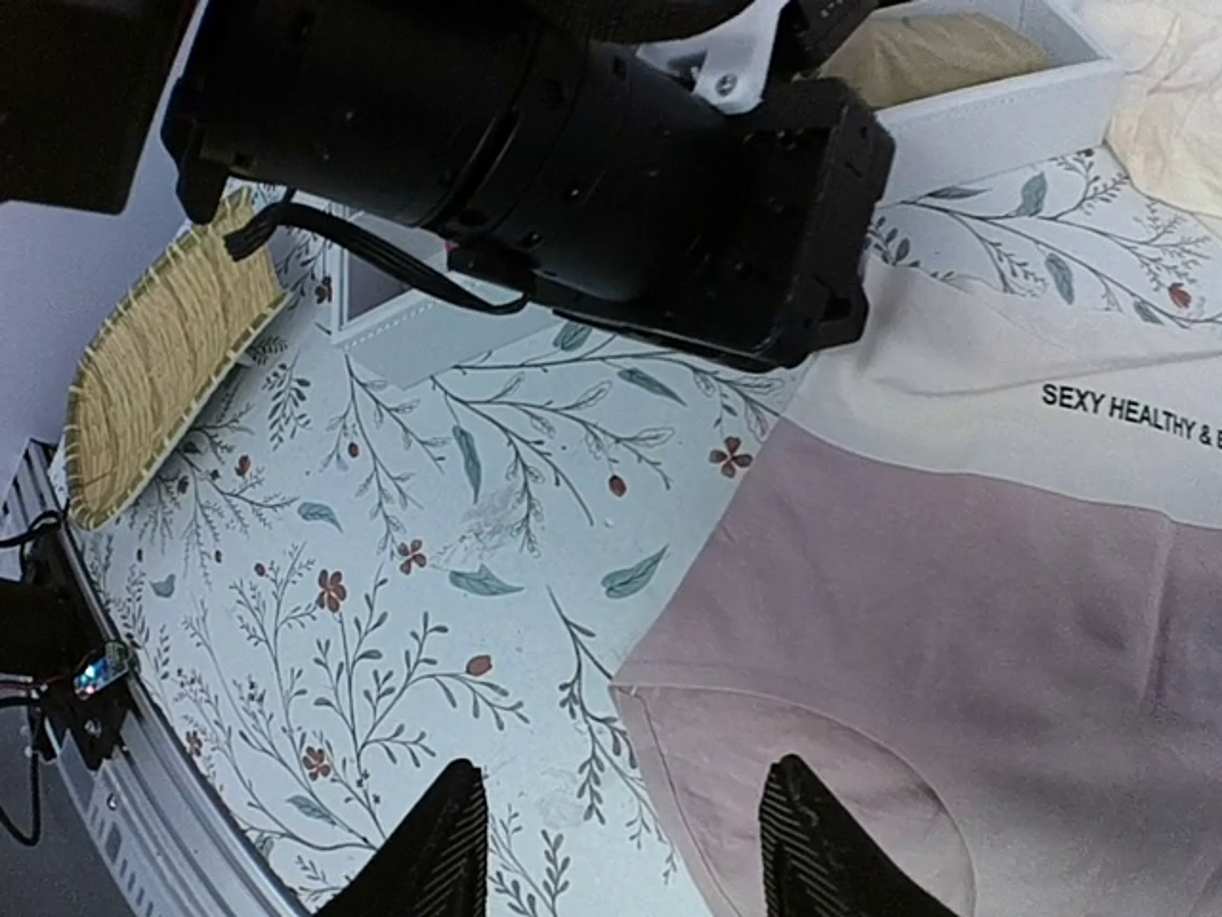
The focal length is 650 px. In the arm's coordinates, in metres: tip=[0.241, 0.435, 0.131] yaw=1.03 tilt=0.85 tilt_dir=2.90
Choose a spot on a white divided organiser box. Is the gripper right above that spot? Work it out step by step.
White divided organiser box: pixel (969, 134)
Where the gripper would land: (736, 732)
Offset right in the picture ≈ 0.116 m
Offset up in the picture ≈ 0.194 m
Picture right, in the arm's axes = (cos(yaw), sin(yaw)) = (cos(1.03), sin(1.03)) = (0.515, 0.857)
Picture up, in the arm's axes = (-sin(yaw), cos(yaw)) = (-0.857, 0.515)
Move = offset right * picture right + offset up * picture up = 0.116 * (0.515, 0.857) + 0.194 * (-0.857, 0.515) = (-0.107, 0.199) m
New position = tip + move = (0.241, 0.435) + (-0.107, 0.199) = (0.134, 0.634) m
Length of the move = sqrt((-0.107)^2 + 0.199^2) = 0.226 m
Lined up (within 0.02 m)? 0.226 >= 0.02, so no
